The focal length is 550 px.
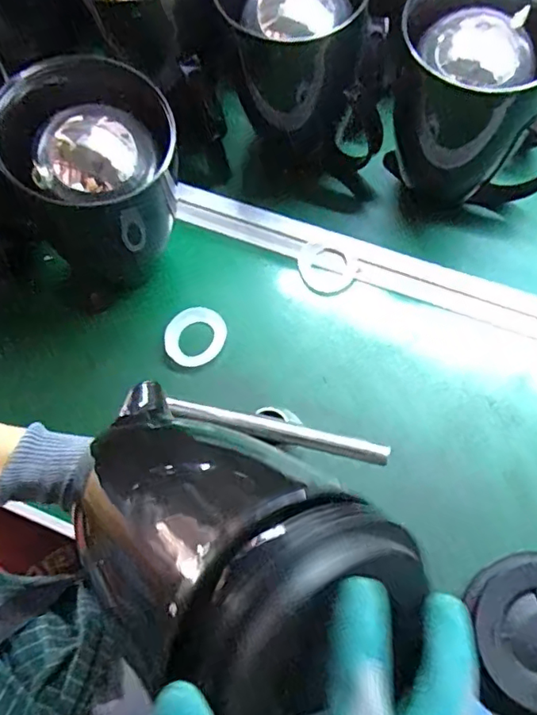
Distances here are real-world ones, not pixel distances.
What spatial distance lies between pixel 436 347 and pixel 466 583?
0.21m

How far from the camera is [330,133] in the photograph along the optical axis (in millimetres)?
594

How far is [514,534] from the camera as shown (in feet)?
1.49

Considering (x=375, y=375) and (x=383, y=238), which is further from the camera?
(x=383, y=238)

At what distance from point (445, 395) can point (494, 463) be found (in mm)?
75

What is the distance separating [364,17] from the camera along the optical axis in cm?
51.4

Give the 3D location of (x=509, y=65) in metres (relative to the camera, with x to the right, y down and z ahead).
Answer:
(0.196, -0.236, 0.445)

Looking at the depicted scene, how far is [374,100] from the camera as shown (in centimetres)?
55.5

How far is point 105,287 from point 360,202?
0.29 metres

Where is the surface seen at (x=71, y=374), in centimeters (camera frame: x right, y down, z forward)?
(-22.7, 2.1, 66.2)

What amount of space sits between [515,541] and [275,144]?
47.1 cm

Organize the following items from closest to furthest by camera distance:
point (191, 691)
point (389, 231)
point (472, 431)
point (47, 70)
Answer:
1. point (191, 691)
2. point (47, 70)
3. point (472, 431)
4. point (389, 231)

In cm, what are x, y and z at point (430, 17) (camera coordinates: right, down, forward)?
(13.6, -28.2, 46.3)

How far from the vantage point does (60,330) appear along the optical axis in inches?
24.61

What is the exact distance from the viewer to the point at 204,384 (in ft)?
1.80

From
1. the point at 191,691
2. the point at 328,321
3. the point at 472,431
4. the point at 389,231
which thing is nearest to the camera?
the point at 191,691

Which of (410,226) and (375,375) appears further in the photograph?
(410,226)

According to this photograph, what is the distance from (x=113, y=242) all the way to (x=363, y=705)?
46.4cm

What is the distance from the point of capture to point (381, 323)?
0.55 metres

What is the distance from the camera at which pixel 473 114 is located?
0.48 metres

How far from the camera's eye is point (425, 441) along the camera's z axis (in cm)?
49.4

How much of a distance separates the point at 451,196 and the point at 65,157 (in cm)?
36.6
